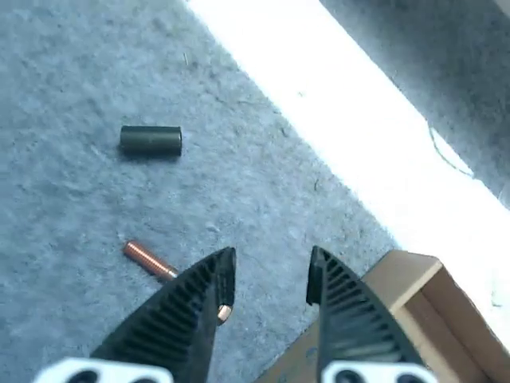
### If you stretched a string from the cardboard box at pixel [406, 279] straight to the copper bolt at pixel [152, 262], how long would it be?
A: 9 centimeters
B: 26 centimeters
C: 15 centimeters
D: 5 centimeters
C

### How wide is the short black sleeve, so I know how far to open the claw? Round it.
2 centimeters

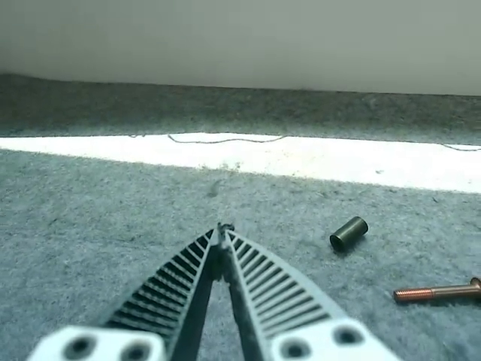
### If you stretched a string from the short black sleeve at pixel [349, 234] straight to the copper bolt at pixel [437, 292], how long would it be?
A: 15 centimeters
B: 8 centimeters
B

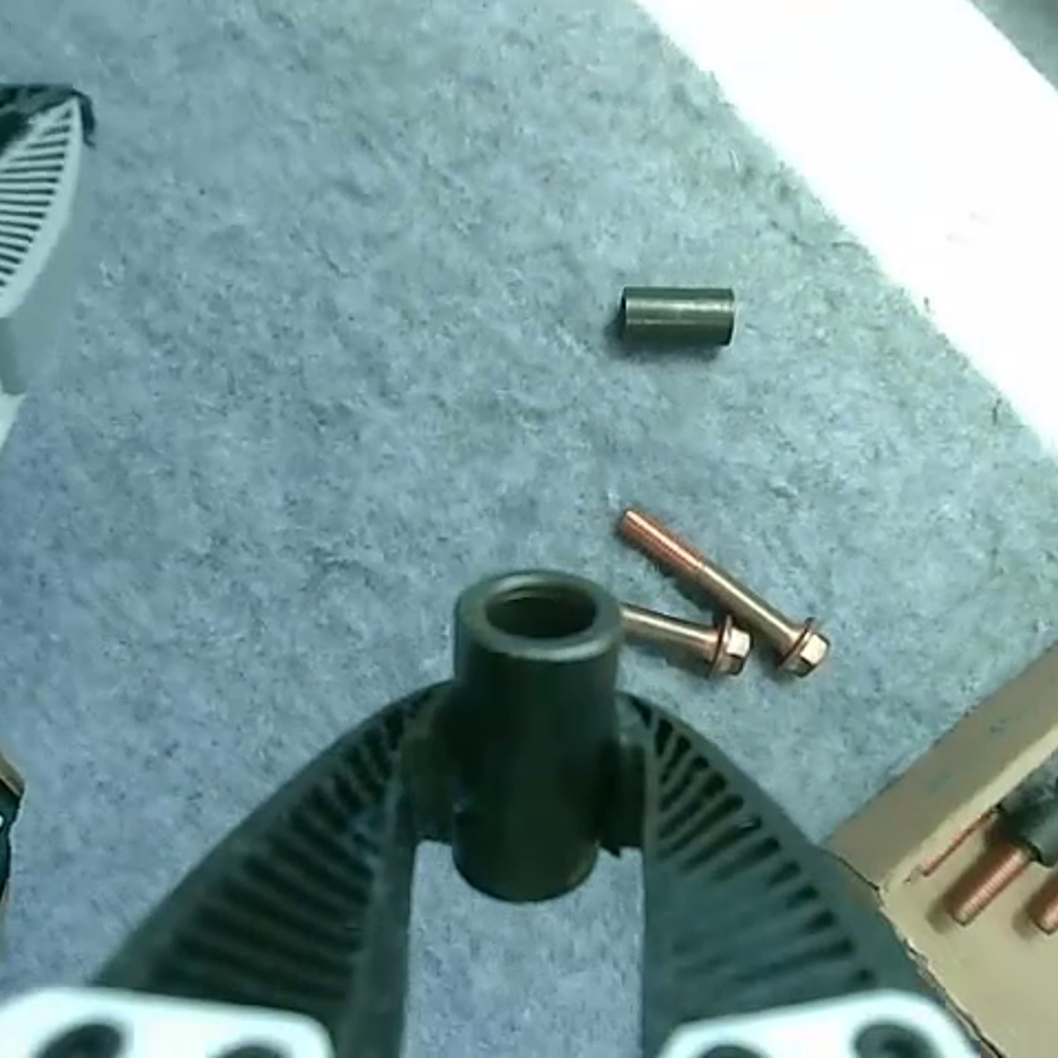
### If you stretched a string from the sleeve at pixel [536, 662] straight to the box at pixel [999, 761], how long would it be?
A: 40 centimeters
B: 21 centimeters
B

